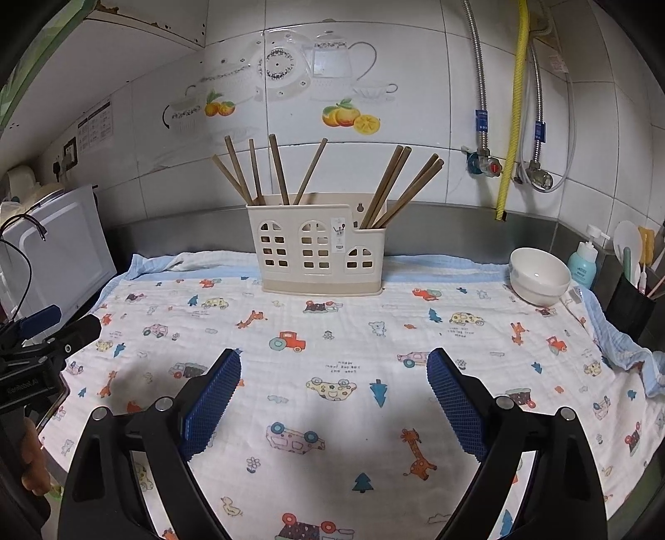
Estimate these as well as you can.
The image puts the surface at 204,331 at a depth of 32.1 cm.
The scene depth at the surface at 165,195 is 45.1 cm.
Depth-wise, of the surface at 318,335 and the surface at 431,438, the nearer is the surface at 431,438.
Along the camera's viewing axis, the surface at 460,384 is 8.1 cm out.
The image puts the surface at 241,400 at a depth of 23.2 cm.
